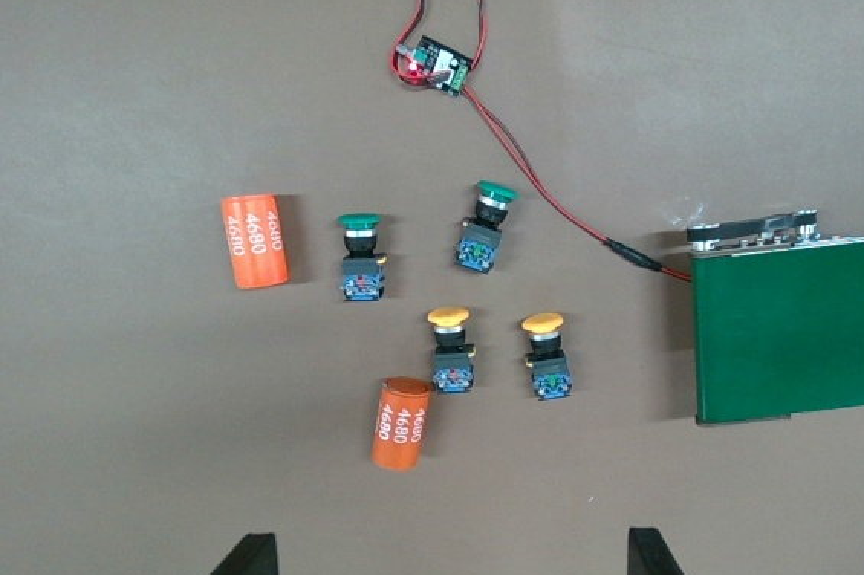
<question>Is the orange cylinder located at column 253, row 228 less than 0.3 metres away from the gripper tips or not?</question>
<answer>no</answer>
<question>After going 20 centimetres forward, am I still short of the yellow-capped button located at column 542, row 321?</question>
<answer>yes</answer>
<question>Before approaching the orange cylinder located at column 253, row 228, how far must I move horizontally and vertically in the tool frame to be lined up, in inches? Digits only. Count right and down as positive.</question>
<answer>(-7.9, -4.4)</answer>
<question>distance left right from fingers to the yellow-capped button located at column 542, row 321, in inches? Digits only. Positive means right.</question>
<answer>2.1</answer>
